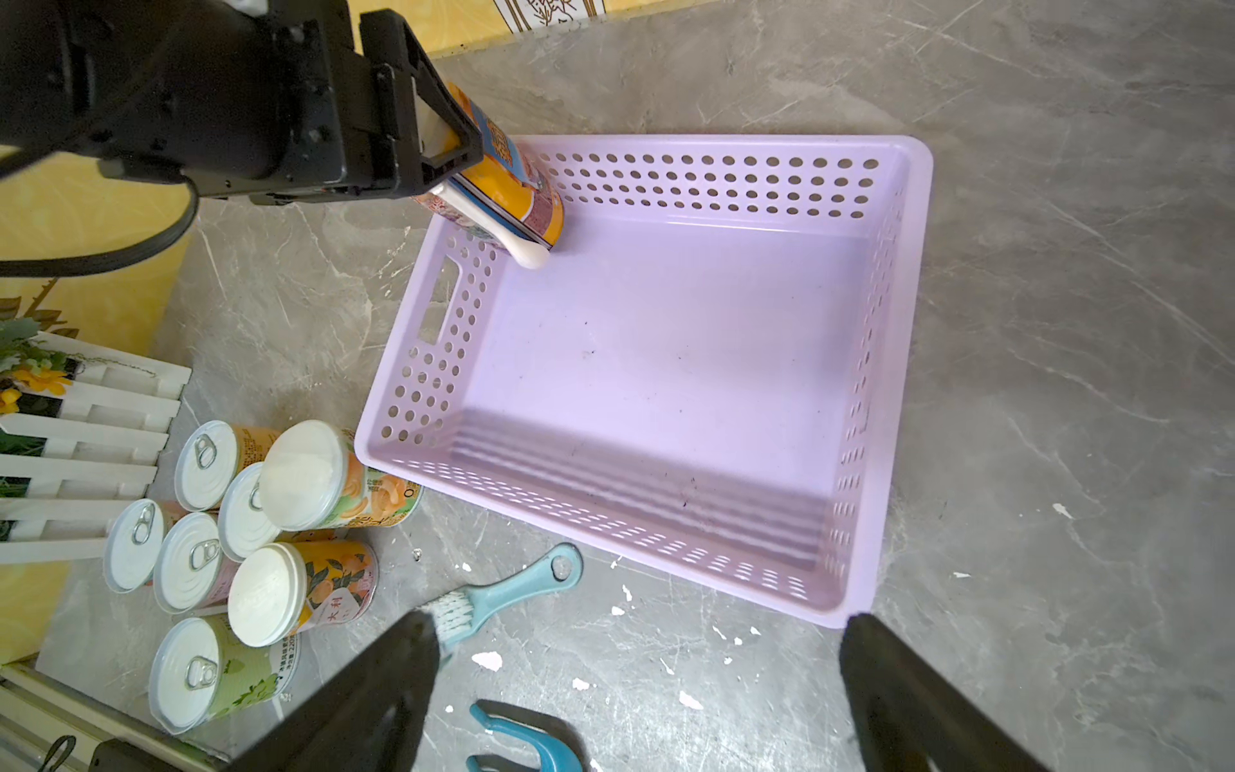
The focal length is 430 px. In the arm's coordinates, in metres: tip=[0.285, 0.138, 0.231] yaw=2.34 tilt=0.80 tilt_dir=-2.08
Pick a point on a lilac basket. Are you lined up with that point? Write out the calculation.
Lilac basket: pixel (649, 395)
Spot straight below the gripper: (708, 573)
Offset right in the image: about -0.051 m
Offset up in the image: about 0.116 m
Image right, in the arm's axes = (cos(yaw), sin(yaw)) = (cos(2.34), sin(2.34)) = (-0.696, 0.718)
Image up, in the arm's axes = (-sin(yaw), cos(yaw)) = (-0.718, -0.696)
Move = offset right * image right + offset up * image up = -0.051 * (-0.696, 0.718) + 0.116 * (-0.718, -0.696) = (-0.048, -0.117) m
Target = tip + move = (0.285, 0.138) + (-0.048, -0.117) = (0.237, 0.021) m
Length of the move = sqrt((-0.048)^2 + (-0.117)^2) = 0.126 m
Lined up (within 0.02 m)? 0.126 >= 0.02, so no
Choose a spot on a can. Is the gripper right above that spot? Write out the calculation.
Can: pixel (212, 677)
Spot straight below the gripper: (708, 573)
Offset right in the image: about -0.383 m
Offset up in the image: about -0.083 m
Image right, in the arm's axes = (cos(yaw), sin(yaw)) = (cos(2.34), sin(2.34)) = (-0.696, 0.718)
Image up, in the arm's axes = (-sin(yaw), cos(yaw)) = (-0.718, -0.696)
Move = offset right * image right + offset up * image up = -0.383 * (-0.696, 0.718) + (-0.083) * (-0.718, -0.696) = (0.326, -0.217) m
Target = tip + move = (0.285, 0.138) + (0.326, -0.217) = (0.611, -0.079) m
Length of the move = sqrt(0.326^2 + (-0.217)^2) = 0.392 m
Lined up (within 0.02 m)? 0.392 >= 0.02, so no
